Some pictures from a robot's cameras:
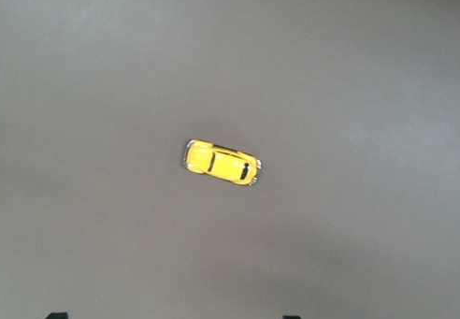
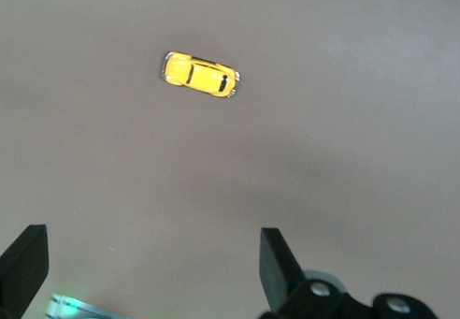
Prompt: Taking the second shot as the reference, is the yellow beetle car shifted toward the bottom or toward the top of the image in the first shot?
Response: toward the bottom

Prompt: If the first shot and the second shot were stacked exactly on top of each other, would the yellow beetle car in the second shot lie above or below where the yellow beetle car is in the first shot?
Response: above

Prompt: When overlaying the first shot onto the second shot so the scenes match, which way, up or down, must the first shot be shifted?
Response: up

